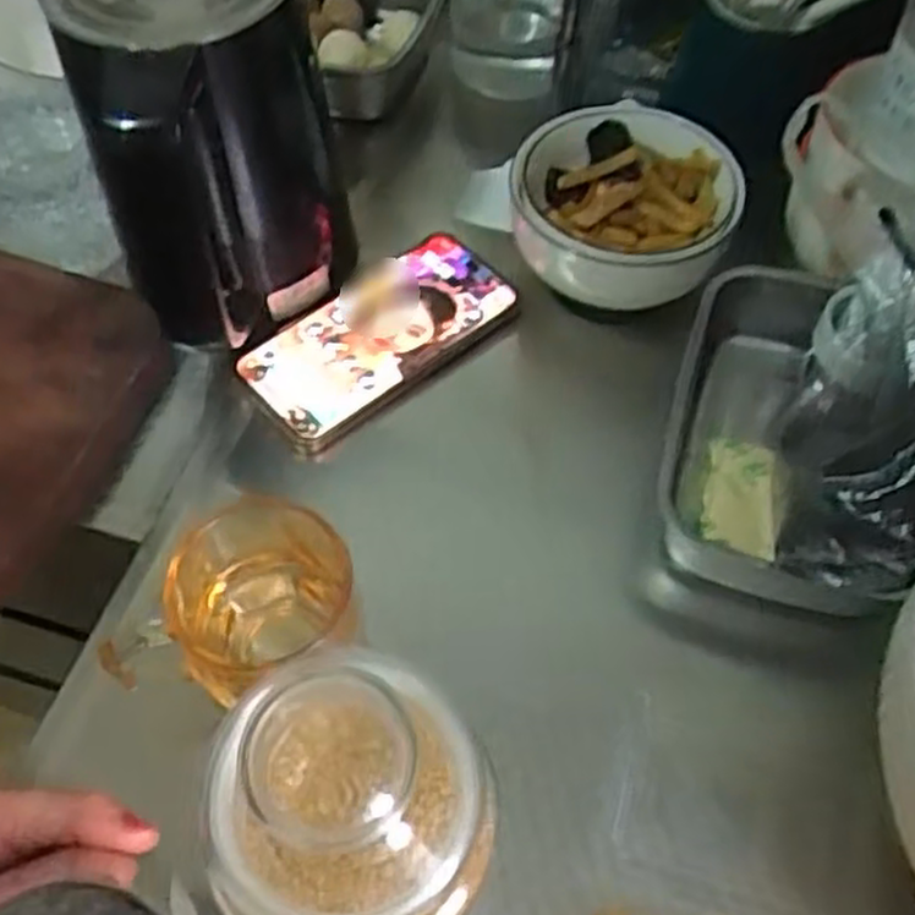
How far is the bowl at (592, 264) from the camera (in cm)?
56.1
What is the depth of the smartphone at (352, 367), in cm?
55.4
